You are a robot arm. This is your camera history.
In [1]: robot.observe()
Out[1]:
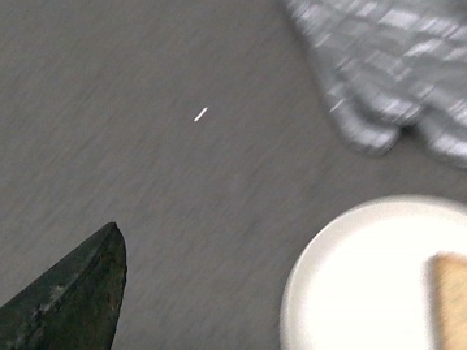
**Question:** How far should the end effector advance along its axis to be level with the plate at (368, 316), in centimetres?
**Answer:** 16.0 centimetres

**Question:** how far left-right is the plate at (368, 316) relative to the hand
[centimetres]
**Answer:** right by 4.3 centimetres

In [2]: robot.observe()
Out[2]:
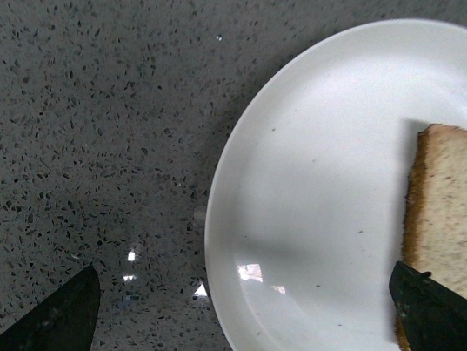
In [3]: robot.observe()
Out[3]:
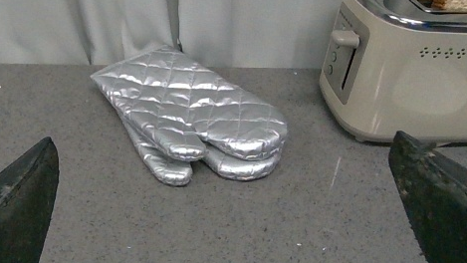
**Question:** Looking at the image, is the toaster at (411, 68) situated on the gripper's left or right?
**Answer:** right

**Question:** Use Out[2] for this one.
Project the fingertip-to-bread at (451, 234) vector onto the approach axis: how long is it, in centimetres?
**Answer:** 5.0 centimetres

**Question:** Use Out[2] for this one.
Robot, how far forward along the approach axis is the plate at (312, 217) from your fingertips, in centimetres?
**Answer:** 5.9 centimetres

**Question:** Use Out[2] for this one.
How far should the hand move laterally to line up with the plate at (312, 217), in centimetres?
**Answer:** right by 3.8 centimetres

